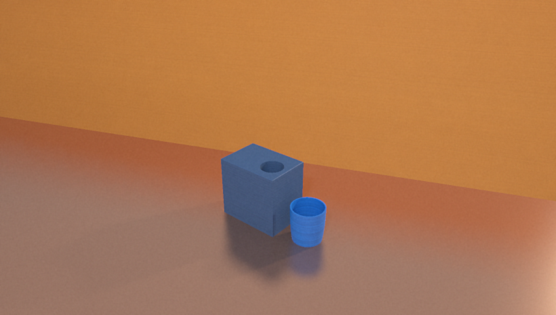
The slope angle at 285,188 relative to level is 90°.
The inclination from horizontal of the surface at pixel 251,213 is 90°.
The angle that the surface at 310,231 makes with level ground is 87°.
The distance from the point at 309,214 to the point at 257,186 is 6 cm.
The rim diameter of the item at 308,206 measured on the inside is 3 cm.
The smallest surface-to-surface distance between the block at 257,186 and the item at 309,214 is 1 cm.
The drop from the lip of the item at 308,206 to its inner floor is 3 cm.
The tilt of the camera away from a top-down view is 63°.
